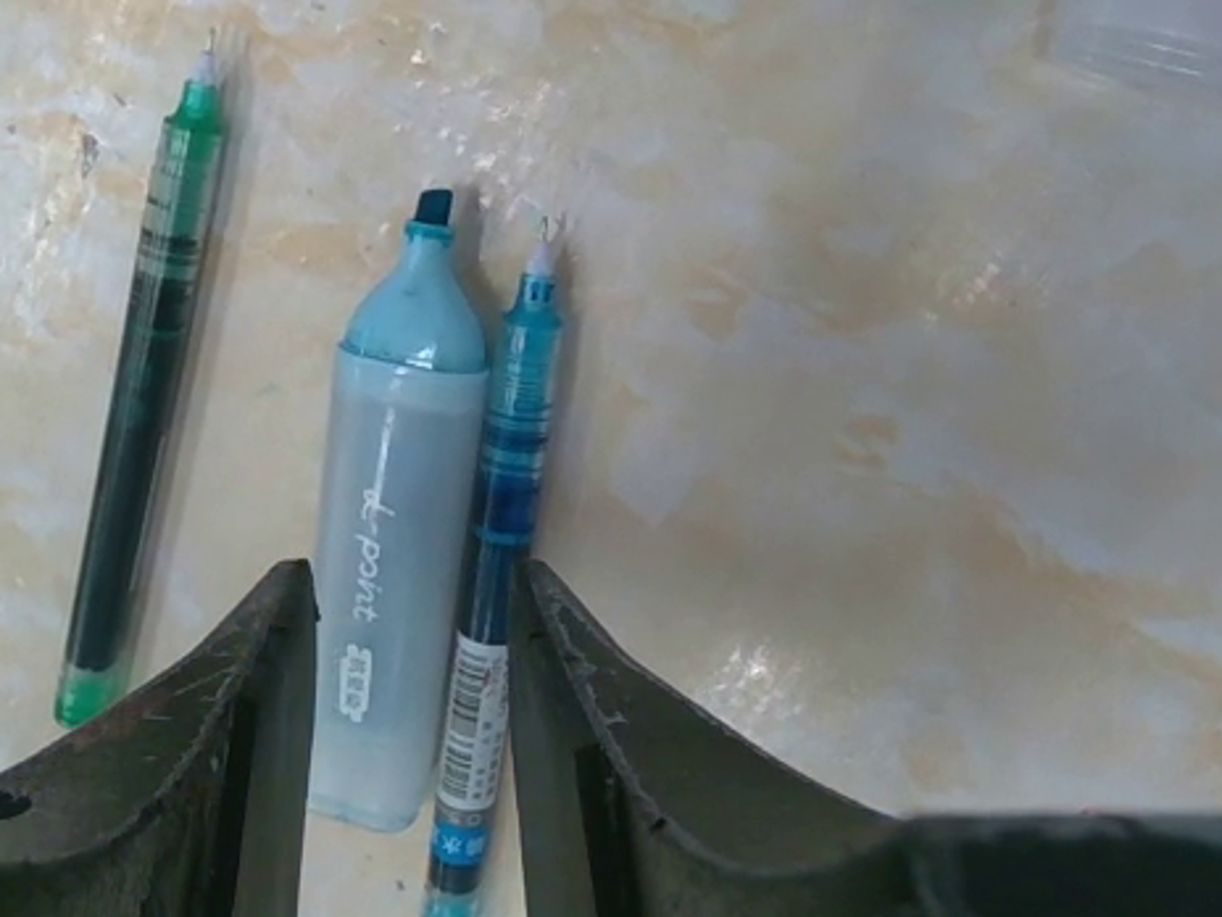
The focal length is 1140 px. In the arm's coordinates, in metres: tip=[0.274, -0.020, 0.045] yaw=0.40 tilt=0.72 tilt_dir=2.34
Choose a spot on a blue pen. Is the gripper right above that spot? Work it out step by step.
Blue pen: pixel (514, 433)
Going straight down, the gripper lands at: (460, 538)
Offset right in the picture ≈ 0.007 m
Offset up in the picture ≈ 0.017 m
Picture right, in the arm's axes = (cos(yaw), sin(yaw)) = (cos(0.40), sin(0.40)) = (0.921, 0.389)
Picture up, in the arm's axes = (-sin(yaw), cos(yaw)) = (-0.389, 0.921)
Move = offset right × picture right + offset up × picture up = 0.007 × (0.921, 0.389) + 0.017 × (-0.389, 0.921) = (0.000, 0.018) m
Goal = tip + move = (0.274, -0.020) + (0.000, 0.018) = (0.274, -0.002) m
Distance to move = √(0.000² + 0.018²) = 0.018 m
Lined up (within 0.02 m)? 0.018 < 0.02, so yes
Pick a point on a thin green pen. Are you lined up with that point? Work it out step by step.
Thin green pen: pixel (183, 185)
Going straight down, the gripper lands at: (460, 538)
Offset right in the picture ≈ -0.047 m
Offset up in the picture ≈ 0.051 m
Picture right, in the arm's axes = (cos(yaw), sin(yaw)) = (cos(0.40), sin(0.40)) = (0.921, 0.389)
Picture up, in the arm's axes = (-sin(yaw), cos(yaw)) = (-0.389, 0.921)
Move = offset right × picture right + offset up × picture up = -0.047 × (0.921, 0.389) + 0.051 × (-0.389, 0.921) = (-0.063, 0.029) m
Goal = tip + move = (0.274, -0.020) + (-0.063, 0.029) = (0.211, 0.009) m
Distance to move = √((-0.063)² + 0.029²) = 0.069 m
Lined up (within 0.02 m)? 0.069 ≥ 0.02, so no
